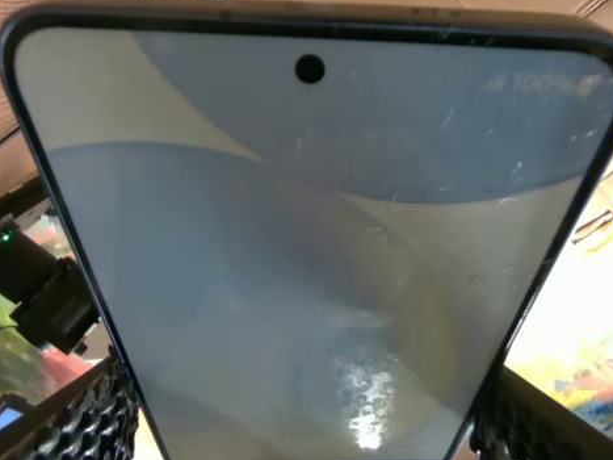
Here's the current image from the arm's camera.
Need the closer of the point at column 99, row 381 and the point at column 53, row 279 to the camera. the point at column 99, row 381
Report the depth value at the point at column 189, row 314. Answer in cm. 7.9 cm
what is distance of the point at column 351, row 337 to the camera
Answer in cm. 8.0 cm
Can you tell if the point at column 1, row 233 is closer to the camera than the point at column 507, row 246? nope
